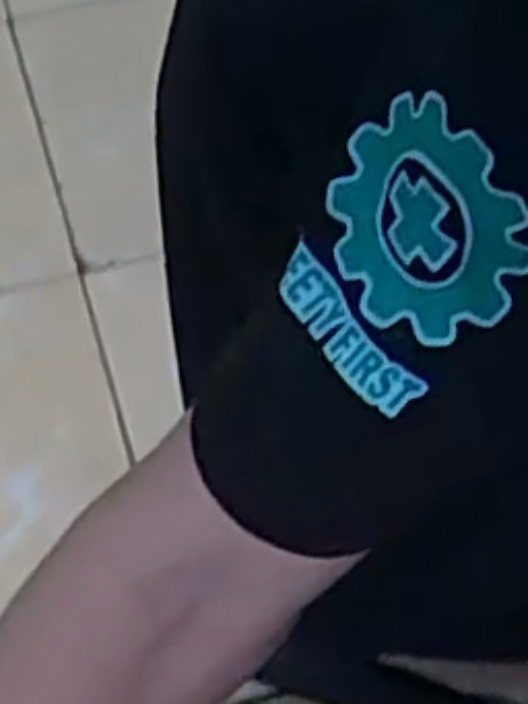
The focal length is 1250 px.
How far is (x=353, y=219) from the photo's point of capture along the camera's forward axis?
0.310 meters

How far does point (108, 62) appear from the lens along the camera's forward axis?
4.454 feet

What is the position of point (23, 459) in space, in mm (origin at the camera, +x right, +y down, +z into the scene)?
(-178, 79, 921)

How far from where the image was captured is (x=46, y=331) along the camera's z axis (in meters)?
1.005

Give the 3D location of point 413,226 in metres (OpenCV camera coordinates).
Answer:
(0.035, -0.030, 0.295)

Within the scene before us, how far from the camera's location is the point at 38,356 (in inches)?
38.90

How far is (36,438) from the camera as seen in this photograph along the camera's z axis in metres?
0.936

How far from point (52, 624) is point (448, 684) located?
38.1cm

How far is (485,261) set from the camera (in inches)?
11.35

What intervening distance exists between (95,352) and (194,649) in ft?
2.021

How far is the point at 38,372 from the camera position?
0.976 meters

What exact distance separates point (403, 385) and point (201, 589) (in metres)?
0.102

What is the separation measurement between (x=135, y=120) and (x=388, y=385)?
0.841 m

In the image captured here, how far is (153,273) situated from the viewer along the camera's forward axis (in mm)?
1028

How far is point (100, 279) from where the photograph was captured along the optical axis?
40.40 inches

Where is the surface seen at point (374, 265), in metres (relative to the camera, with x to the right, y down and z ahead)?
(0.027, -0.021, 0.307)
